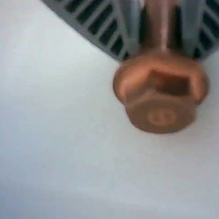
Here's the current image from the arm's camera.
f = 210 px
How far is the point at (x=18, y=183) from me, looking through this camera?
It's about 13.9 cm away.

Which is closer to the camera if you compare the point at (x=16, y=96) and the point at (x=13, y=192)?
The point at (x=16, y=96) is in front.

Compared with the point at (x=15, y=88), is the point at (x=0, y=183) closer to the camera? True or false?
False

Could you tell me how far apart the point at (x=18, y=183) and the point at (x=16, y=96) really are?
Approximately 6.3 cm.

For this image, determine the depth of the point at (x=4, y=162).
The camera is 13.2 cm from the point at (x=4, y=162).

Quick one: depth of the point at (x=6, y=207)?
That's 14.5 cm.

